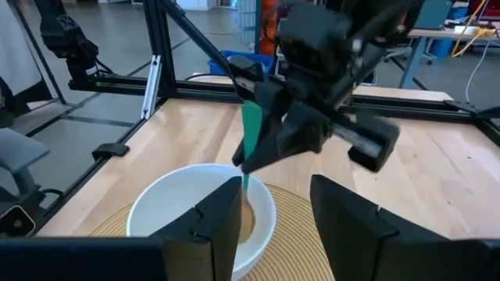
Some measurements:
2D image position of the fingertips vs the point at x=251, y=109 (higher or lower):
lower
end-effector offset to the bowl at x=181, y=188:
left 9.8 centimeters, then down 10.9 centimeters, then forward 17.8 centimeters
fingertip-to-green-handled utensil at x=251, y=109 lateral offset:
left 1.1 centimeters
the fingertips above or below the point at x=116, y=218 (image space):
above
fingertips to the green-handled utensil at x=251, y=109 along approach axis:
11.1 centimeters
